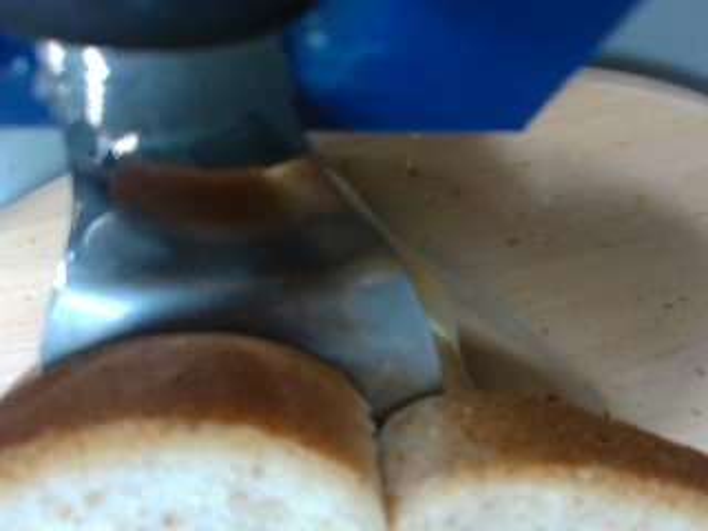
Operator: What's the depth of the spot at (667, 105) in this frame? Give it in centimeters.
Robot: 10.9 cm
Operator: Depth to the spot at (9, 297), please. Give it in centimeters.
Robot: 12.8 cm
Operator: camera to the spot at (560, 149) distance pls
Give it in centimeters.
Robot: 11.3 cm
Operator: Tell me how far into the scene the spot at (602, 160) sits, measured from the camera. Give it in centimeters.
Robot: 11.4 cm
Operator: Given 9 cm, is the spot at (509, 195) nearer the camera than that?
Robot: nope
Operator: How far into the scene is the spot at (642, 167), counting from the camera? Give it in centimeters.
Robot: 11.5 cm
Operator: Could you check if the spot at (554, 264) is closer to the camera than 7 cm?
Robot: nope
